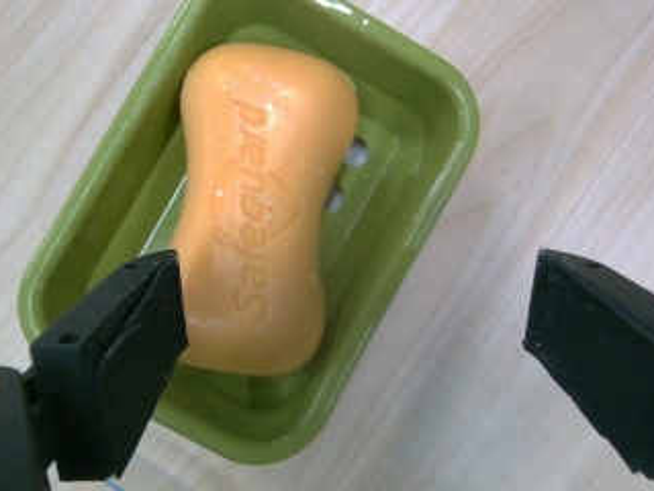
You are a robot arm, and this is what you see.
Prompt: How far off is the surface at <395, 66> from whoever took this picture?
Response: Somewhere near 13.3 cm.

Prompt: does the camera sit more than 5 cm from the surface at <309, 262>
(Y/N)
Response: Y

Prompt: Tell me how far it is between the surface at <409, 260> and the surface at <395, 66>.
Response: I'd say 5.8 cm.

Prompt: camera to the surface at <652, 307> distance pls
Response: Looks like 7.2 cm.

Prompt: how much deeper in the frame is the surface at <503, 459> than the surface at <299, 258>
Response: 4.8 cm, approximately.

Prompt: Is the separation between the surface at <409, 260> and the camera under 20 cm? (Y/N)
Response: Y

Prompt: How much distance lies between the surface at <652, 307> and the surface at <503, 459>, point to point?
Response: roughly 11.9 cm

